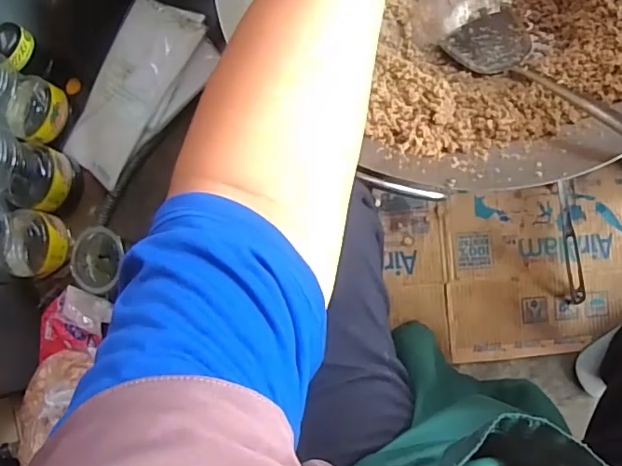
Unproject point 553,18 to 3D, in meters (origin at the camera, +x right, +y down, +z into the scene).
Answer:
(0.308, -0.291, 0.677)

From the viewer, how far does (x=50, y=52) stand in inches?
39.02

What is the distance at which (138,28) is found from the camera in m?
0.907

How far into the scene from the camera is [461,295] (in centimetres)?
82.5

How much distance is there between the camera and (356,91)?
0.319 metres

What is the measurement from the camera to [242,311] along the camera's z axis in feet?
0.764

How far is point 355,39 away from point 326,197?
8.9 cm

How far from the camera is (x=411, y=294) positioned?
0.843m

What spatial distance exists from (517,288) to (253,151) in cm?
62.7

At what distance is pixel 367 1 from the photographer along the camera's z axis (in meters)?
0.301

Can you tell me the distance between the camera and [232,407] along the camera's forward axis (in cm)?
19.7

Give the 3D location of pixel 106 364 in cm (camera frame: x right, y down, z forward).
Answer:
(-8.2, 5.0, 21.3)

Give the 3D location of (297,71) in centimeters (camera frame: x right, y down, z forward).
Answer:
(-0.9, -8.3, 28.9)

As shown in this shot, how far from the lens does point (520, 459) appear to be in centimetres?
26.3
